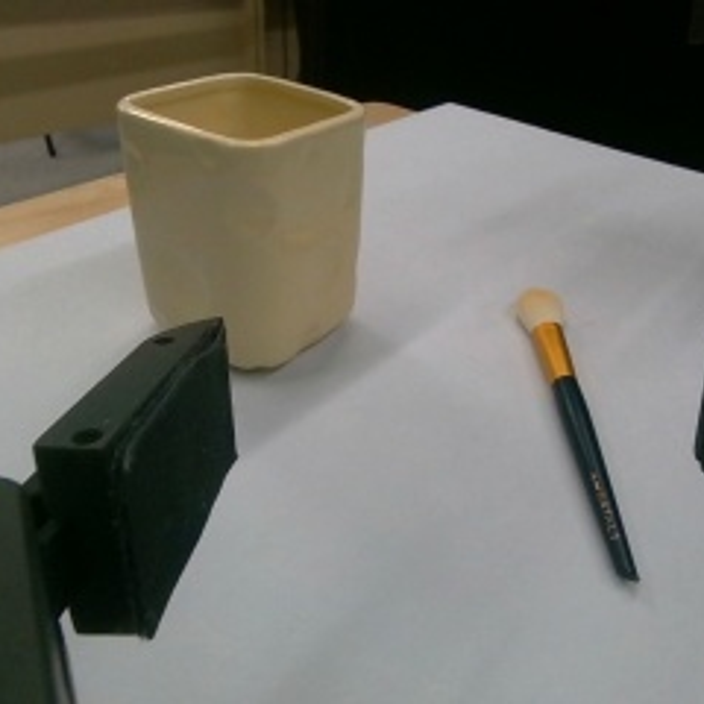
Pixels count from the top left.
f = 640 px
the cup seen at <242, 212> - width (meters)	0.098
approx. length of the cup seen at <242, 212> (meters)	0.141
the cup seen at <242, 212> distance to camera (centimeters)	24.4
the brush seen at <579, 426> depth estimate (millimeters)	273
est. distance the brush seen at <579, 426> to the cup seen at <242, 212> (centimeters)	16.4
